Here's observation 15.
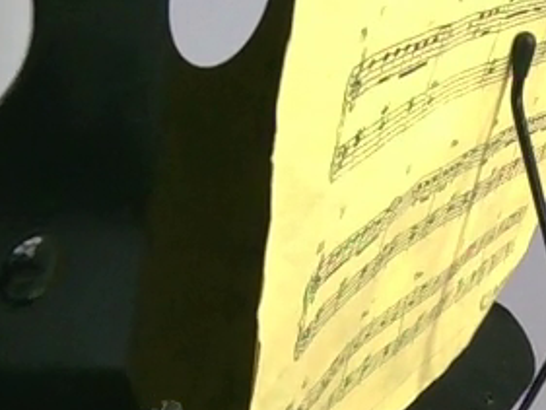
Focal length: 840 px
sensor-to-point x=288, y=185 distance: 0.146 metres
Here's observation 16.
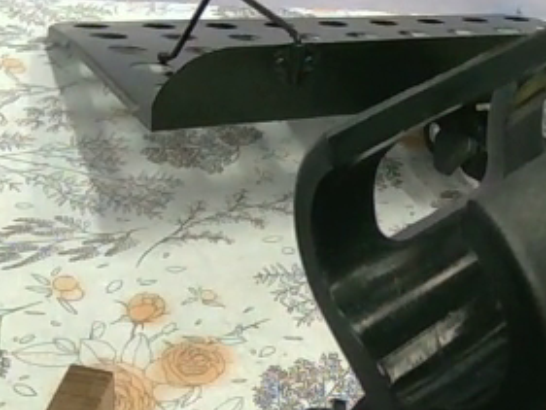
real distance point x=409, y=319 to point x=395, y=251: 0.009 metres
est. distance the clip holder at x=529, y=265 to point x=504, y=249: 0.003 metres
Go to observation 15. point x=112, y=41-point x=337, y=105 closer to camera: Point x=112, y=41
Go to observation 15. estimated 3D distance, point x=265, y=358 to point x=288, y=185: 0.034 metres
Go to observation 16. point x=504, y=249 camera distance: 0.074 metres
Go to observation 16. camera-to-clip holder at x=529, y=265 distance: 0.073 metres
